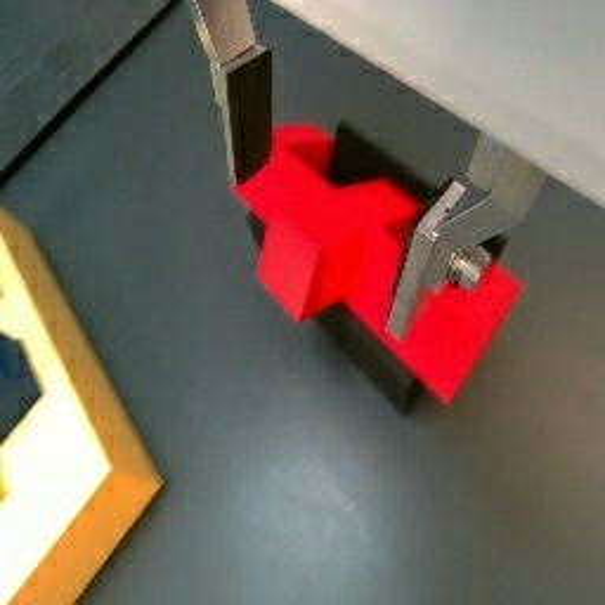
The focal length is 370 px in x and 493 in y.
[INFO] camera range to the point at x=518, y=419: 20.2 centimeters
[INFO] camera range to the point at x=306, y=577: 19.9 centimeters
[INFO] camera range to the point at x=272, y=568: 20.5 centimeters
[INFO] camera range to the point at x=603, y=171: 5.6 centimeters
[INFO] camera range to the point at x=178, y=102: 35.2 centimeters
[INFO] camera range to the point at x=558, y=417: 19.8 centimeters
